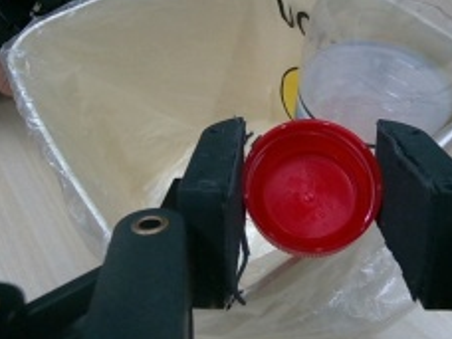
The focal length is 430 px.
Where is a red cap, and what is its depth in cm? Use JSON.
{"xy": [312, 179], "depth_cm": 9.6}
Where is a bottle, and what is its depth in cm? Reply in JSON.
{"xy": [401, 10], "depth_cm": 13.5}
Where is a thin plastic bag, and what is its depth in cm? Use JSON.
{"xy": [161, 58], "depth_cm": 24.6}
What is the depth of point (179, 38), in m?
0.25
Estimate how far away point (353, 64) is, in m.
0.15
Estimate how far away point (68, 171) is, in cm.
13.7
